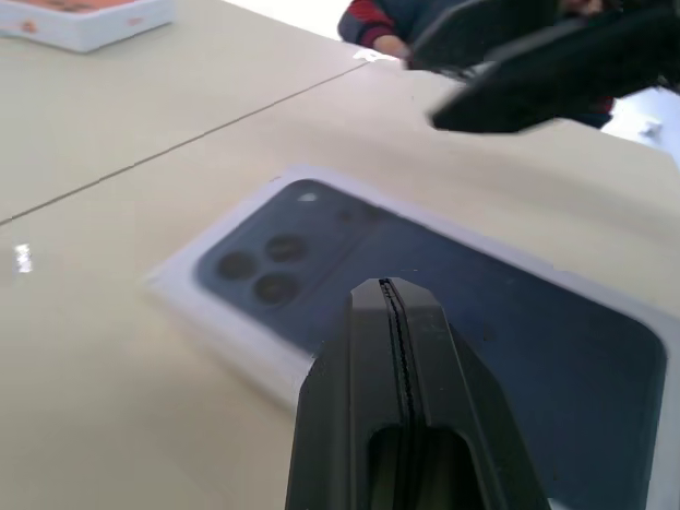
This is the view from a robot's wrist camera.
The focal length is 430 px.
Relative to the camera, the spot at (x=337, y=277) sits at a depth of 5.8 inches.
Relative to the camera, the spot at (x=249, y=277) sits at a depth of 5.8 inches.
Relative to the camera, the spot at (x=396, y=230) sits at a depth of 6.6 inches.
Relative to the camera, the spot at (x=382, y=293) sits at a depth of 3.2 inches.
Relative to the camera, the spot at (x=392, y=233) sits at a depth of 6.6 inches.
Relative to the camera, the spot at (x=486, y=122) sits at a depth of 5.1 inches.
